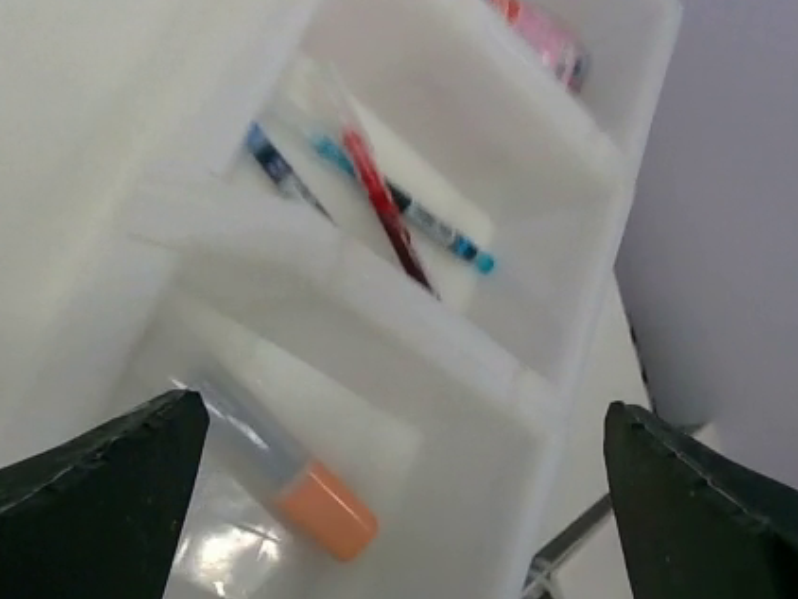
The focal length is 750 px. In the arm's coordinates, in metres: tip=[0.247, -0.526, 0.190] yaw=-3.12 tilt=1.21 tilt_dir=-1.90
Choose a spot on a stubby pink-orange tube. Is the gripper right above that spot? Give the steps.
Stubby pink-orange tube: pixel (299, 486)
Where the gripper would land: (124, 438)
Error right in the image: about 0.068 m
Error up in the image: about -0.015 m
Image right, in the arm's axes = (cos(yaw), sin(yaw)) = (cos(-3.12), sin(-3.12)) = (-1.000, -0.022)
Image up, in the arm's axes = (-sin(yaw), cos(yaw)) = (0.022, -1.000)
Move = error right * image right + error up * image up = 0.068 * (-1.000, -0.022) + (-0.015) * (0.022, -1.000) = (-0.068, 0.014) m
Target = tip + move = (0.247, -0.526) + (-0.068, 0.014) = (0.179, -0.512) m
Length of the move = sqrt((-0.068)^2 + 0.014^2) = 0.069 m
Lined up (within 0.02 m)? 0.069 >= 0.02, so no
